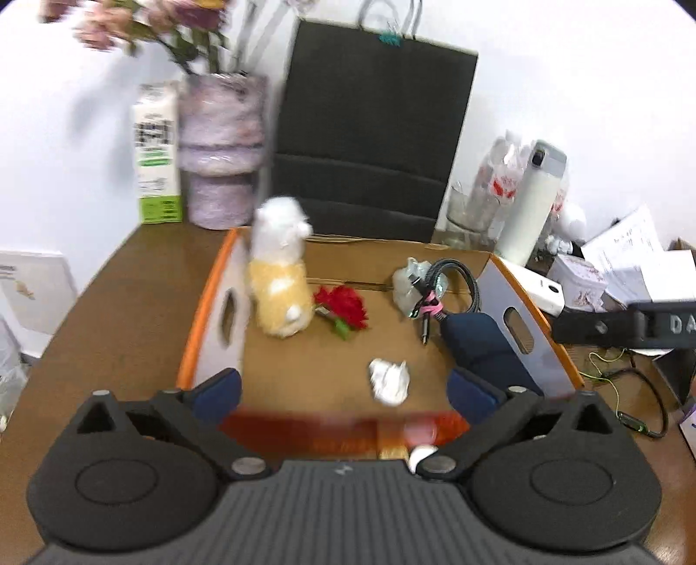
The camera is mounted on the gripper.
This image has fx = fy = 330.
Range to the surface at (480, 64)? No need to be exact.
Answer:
42 centimetres from the camera.
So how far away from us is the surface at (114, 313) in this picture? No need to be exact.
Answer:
30 centimetres or so.
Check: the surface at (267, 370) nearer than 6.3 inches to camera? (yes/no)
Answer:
No.
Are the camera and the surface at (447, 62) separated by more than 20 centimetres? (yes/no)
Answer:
Yes.
